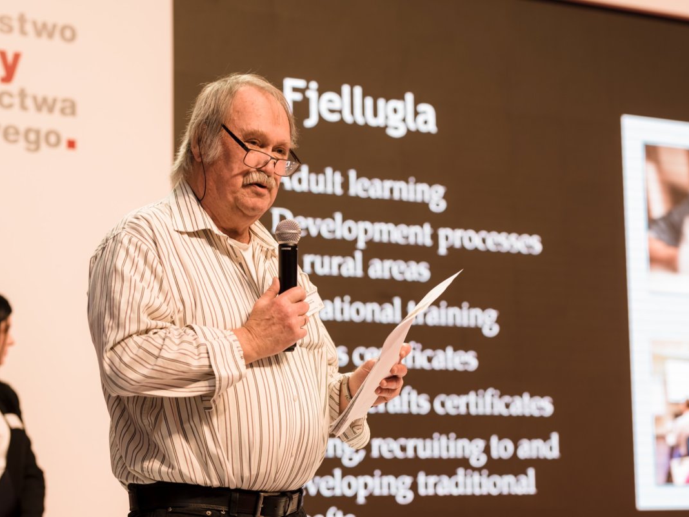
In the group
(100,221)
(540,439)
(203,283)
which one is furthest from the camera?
(540,439)

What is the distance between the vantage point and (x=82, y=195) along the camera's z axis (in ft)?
11.0

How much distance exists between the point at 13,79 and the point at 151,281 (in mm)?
1853

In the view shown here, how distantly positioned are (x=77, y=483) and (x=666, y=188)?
3087 millimetres

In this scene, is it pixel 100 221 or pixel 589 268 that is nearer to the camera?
pixel 100 221

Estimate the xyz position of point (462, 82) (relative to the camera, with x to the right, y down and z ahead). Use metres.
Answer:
(0.55, -0.82, 4.17)

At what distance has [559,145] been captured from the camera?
14.2 feet

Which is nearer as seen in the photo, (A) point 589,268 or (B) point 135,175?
(B) point 135,175

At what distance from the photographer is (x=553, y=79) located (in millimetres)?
4378

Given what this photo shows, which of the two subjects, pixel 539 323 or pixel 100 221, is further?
pixel 539 323

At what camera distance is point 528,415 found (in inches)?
160

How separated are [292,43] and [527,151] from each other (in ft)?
4.07

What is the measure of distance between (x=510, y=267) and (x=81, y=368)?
1959 mm

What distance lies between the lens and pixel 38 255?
3.26m

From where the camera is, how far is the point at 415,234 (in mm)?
3940

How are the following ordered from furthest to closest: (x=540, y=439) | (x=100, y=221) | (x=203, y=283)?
(x=540, y=439), (x=100, y=221), (x=203, y=283)

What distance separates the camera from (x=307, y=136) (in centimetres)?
380

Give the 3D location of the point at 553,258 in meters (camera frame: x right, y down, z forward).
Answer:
(0.99, 0.00, 4.24)

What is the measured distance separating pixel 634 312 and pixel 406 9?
1.82 m

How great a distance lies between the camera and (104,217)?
339 cm

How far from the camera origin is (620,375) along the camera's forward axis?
14.0ft

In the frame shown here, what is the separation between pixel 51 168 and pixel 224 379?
1.91 metres

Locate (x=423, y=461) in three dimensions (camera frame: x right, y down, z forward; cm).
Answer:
(34, 87, 383)
